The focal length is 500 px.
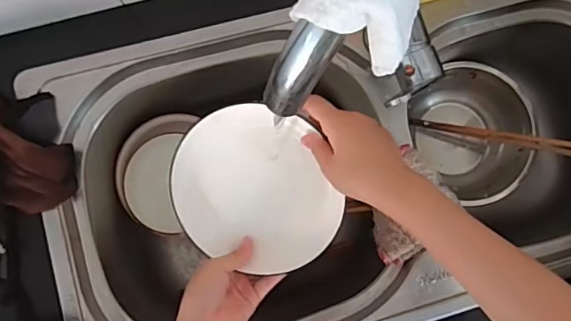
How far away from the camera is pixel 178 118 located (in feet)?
2.165

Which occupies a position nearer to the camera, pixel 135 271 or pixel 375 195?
pixel 375 195

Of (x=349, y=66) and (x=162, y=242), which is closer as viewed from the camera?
(x=349, y=66)

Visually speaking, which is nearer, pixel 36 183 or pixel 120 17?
pixel 36 183

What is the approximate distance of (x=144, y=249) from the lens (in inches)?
25.93

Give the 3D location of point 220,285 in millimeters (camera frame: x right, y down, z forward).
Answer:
(-61, 118, 479)

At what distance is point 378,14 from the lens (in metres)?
0.216

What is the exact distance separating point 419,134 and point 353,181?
347mm

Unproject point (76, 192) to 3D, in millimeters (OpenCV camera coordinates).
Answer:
(-224, 34, 548)

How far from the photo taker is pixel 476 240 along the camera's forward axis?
1.218 feet

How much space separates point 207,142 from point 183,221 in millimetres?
85

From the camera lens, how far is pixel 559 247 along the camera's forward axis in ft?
1.905

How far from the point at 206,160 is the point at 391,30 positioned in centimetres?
31.7

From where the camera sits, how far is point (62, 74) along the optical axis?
0.548 metres

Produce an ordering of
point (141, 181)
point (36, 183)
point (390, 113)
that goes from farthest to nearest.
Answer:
point (141, 181) > point (390, 113) > point (36, 183)

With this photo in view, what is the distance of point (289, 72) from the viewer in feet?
0.829

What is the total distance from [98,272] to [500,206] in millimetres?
564

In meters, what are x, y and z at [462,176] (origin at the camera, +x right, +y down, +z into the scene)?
(0.256, 0.023, 0.708)

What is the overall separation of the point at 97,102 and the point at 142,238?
0.203m

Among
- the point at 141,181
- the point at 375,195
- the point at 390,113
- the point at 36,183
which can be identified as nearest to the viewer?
the point at 375,195

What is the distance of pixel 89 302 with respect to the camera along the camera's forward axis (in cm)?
52.5

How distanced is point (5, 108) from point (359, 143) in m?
0.364

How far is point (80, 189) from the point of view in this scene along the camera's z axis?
552 millimetres
